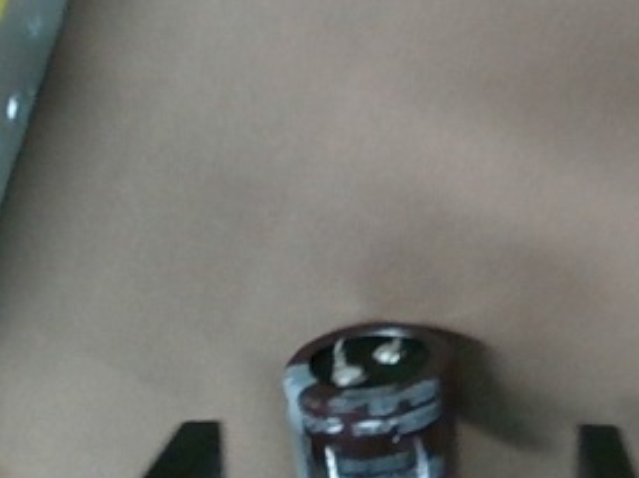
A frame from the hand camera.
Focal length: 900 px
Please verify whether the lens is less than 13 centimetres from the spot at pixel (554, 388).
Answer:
no
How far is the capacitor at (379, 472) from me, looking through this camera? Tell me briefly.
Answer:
Looks like 15.2 centimetres.
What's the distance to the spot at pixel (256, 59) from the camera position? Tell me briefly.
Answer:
Somewhere near 16.5 centimetres.
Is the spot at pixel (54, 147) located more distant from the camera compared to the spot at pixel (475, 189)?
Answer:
yes
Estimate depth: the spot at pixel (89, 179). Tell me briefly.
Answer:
Looks like 18.8 centimetres.
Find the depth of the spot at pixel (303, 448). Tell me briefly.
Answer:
It's roughly 15.9 centimetres from the lens.
